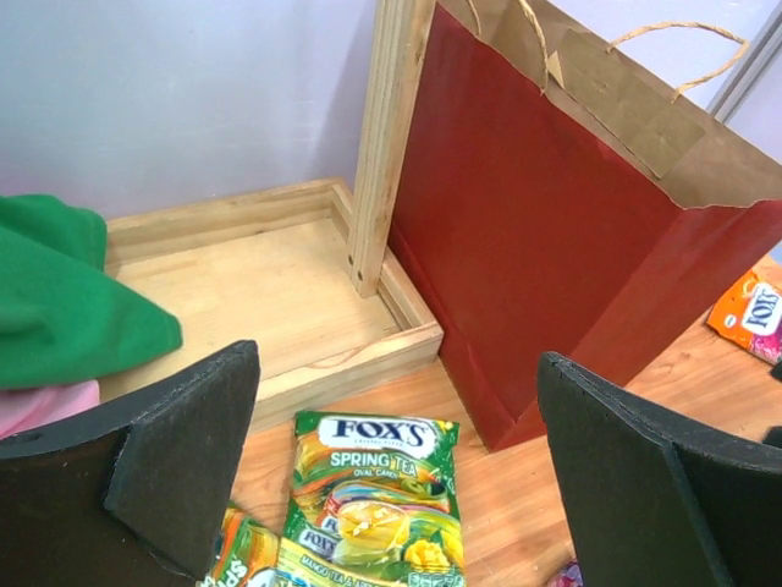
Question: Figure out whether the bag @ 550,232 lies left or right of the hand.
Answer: right

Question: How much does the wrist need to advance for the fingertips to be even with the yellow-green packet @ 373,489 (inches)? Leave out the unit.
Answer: 1.4

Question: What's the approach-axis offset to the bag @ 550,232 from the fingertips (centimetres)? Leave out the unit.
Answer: 13.7

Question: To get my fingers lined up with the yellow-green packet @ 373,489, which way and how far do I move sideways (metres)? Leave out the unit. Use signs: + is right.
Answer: -0.019

